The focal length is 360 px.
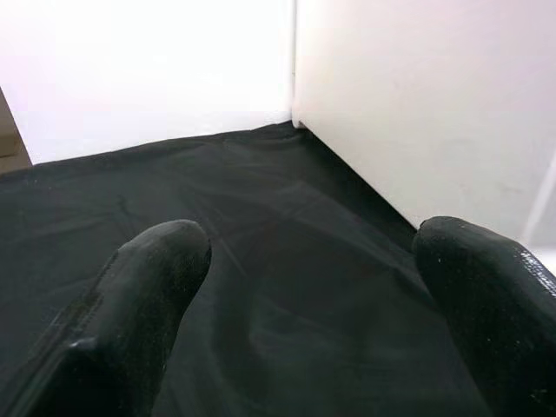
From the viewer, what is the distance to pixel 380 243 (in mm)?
331

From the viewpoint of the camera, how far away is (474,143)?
27.2 centimetres

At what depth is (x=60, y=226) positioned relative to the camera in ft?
1.11

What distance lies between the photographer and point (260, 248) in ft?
1.07

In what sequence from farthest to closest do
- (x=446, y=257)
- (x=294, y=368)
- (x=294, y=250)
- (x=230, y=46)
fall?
(x=230, y=46)
(x=294, y=250)
(x=294, y=368)
(x=446, y=257)

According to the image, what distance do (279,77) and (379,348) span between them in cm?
43.0

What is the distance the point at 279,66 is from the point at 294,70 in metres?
0.03

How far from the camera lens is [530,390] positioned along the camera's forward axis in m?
0.06

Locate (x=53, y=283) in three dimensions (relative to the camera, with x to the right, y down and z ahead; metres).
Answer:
(-0.185, 0.061, 0.283)

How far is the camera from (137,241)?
80 mm

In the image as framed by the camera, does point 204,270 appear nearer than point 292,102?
Yes

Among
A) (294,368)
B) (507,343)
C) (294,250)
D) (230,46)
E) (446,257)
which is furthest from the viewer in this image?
(230,46)

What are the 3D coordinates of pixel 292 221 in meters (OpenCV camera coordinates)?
(0.010, 0.014, 0.355)

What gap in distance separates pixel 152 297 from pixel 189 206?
1.032 feet

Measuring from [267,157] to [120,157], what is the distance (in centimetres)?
19.2

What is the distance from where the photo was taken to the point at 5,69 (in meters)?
0.40

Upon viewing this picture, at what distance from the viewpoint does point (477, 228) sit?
0.08 m

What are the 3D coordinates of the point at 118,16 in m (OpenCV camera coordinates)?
(-0.199, -0.233, 0.425)

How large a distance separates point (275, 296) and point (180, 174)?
0.715 ft

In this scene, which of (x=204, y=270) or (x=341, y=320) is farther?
(x=341, y=320)

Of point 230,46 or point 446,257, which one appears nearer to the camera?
point 446,257

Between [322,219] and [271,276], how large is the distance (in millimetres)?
93

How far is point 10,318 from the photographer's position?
25.7 cm
